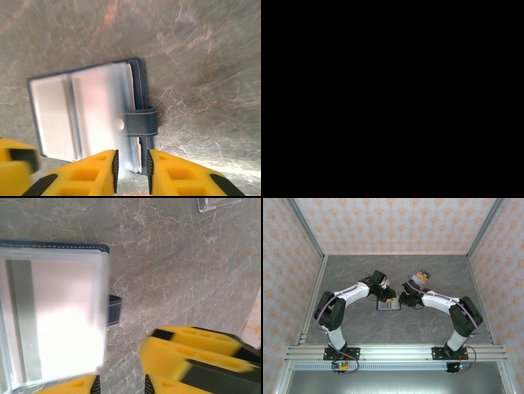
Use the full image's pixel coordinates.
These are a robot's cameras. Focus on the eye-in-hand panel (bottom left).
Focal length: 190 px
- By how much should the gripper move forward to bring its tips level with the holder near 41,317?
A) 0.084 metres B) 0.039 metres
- B
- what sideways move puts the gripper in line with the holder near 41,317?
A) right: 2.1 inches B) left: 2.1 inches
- B
